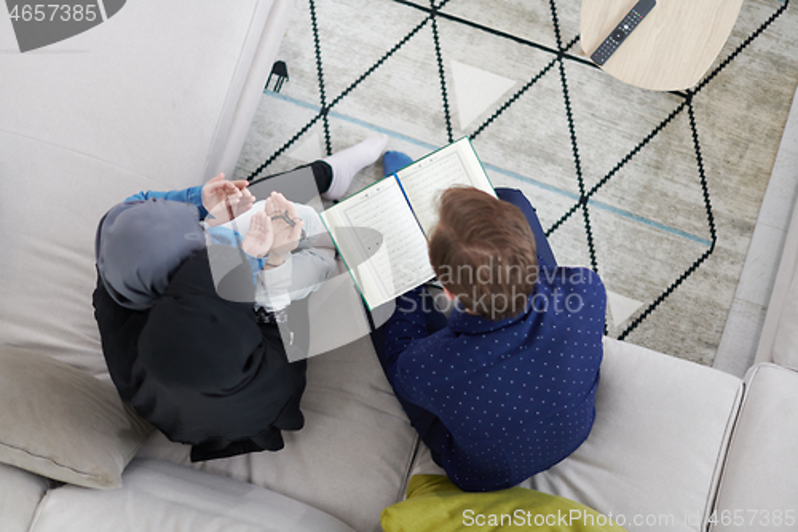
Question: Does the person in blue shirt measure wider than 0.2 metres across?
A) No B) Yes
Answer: B)

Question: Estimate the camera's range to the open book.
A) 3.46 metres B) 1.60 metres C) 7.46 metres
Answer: B)

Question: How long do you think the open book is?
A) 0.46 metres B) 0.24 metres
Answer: A)

